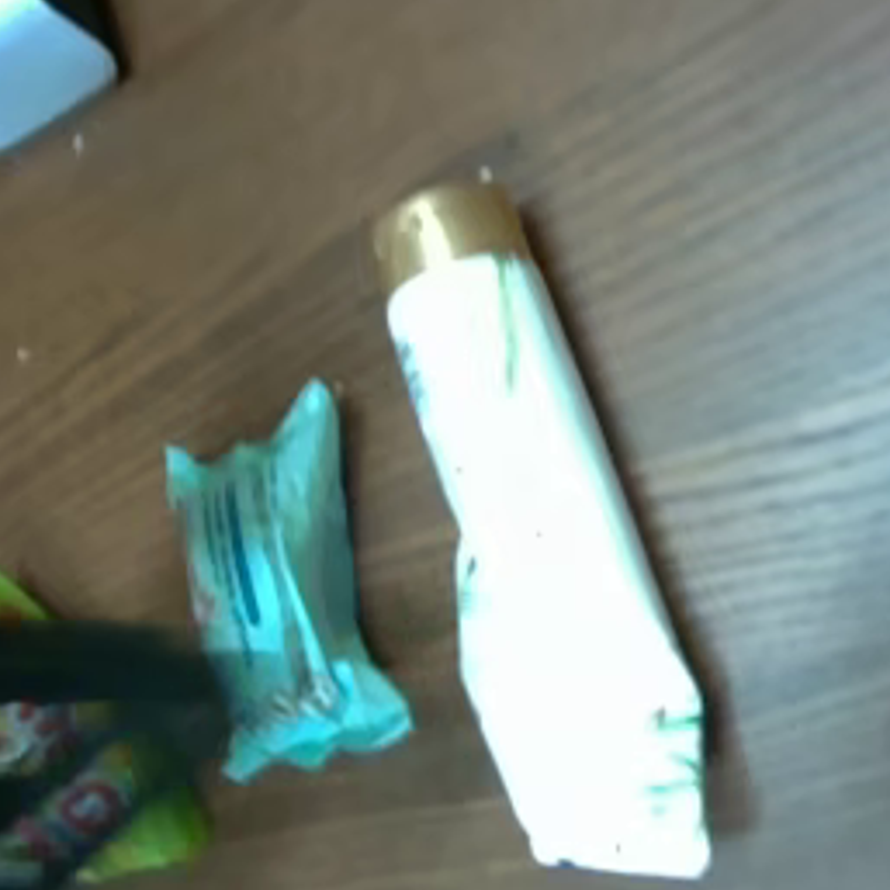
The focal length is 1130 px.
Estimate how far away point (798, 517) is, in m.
0.329
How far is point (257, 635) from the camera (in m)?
0.356
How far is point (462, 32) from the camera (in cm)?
38.4
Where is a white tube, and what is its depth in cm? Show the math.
Location: (569, 652)
Edges: (400, 204), (652, 875)
Span in the image = √((652 − 400)² + (875 − 204)²) = 717 px
Physical span ≈ 21.1 cm
Distance = focal length × physical span ÷ span in the image = 1130 × 21.1 ÷ 717 = 33.3 cm
